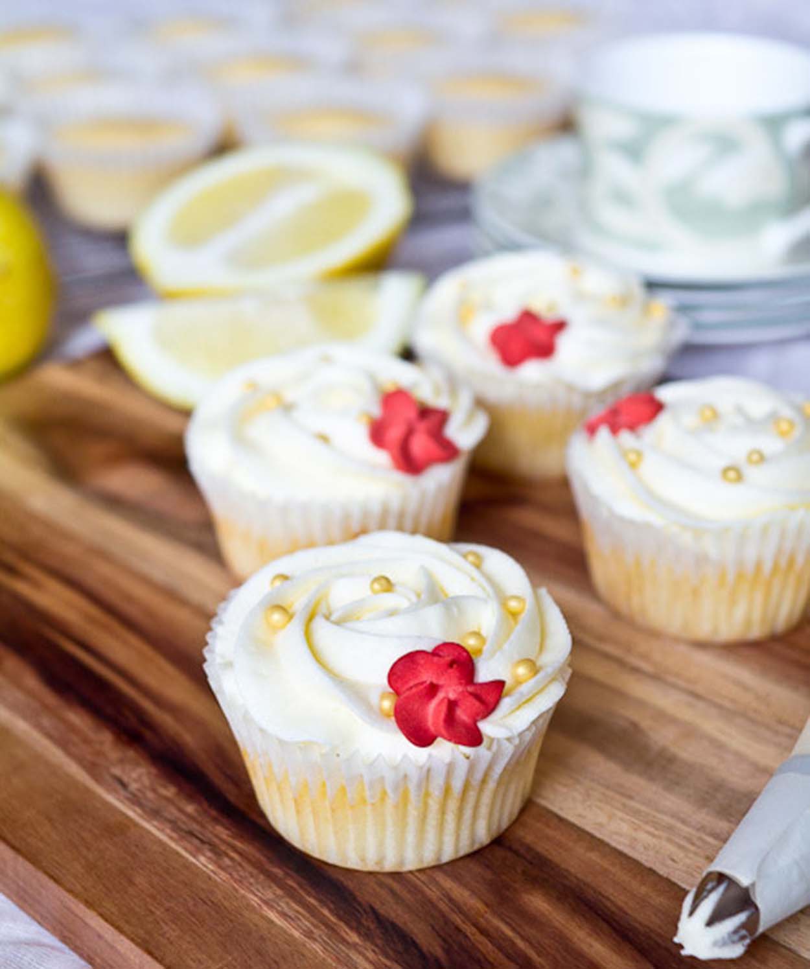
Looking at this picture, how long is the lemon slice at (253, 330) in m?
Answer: approx. 0.085 m
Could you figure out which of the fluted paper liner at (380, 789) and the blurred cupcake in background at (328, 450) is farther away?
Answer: the blurred cupcake in background
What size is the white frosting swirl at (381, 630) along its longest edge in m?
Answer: approx. 0.066 m
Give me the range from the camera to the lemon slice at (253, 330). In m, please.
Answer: approx. 0.535 m
